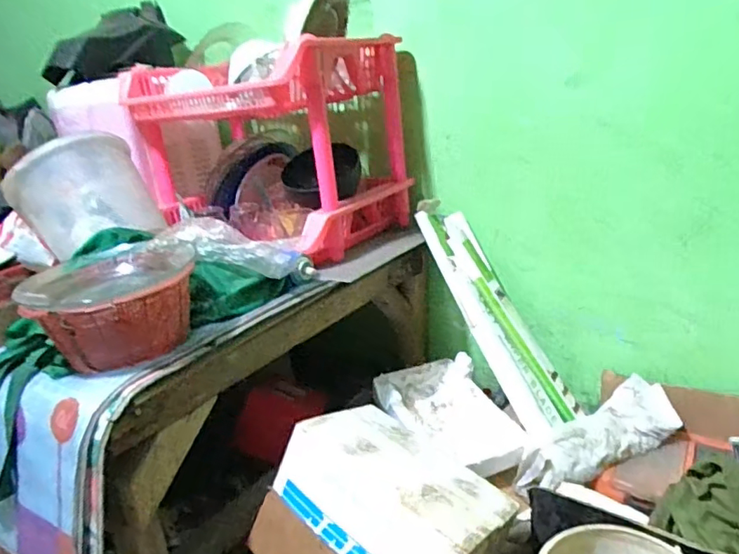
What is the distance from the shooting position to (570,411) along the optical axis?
3.203 ft

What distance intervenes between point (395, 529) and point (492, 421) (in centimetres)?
39.5

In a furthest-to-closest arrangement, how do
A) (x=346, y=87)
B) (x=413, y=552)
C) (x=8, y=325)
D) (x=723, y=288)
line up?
(x=346, y=87), (x=723, y=288), (x=8, y=325), (x=413, y=552)

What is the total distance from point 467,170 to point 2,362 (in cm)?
79.3

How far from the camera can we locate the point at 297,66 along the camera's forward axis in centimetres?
82.7

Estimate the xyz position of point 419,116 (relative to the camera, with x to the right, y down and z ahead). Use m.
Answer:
(0.094, -0.304, 1.048)

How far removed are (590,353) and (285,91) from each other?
2.301 feet

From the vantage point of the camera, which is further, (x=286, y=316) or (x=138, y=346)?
(x=286, y=316)

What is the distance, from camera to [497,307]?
0.989 meters

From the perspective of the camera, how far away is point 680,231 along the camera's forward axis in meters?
0.889

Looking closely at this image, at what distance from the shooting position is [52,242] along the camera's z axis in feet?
2.932

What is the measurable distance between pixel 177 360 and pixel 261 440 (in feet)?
1.534

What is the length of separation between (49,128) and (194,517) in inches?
32.76

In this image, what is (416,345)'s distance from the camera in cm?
118.2

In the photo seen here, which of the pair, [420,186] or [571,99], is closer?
[571,99]

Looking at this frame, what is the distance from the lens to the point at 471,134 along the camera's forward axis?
1016 millimetres

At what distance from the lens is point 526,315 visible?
108.8 centimetres

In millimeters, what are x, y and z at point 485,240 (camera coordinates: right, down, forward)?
(224, -71, 1075)

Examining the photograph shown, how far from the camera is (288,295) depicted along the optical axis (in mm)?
816

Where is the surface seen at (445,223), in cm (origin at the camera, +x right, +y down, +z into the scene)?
(14.2, -10.1, 104.2)

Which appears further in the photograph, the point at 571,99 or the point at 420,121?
the point at 420,121

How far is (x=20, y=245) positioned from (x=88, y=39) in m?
0.456

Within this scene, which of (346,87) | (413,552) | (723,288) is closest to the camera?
(413,552)
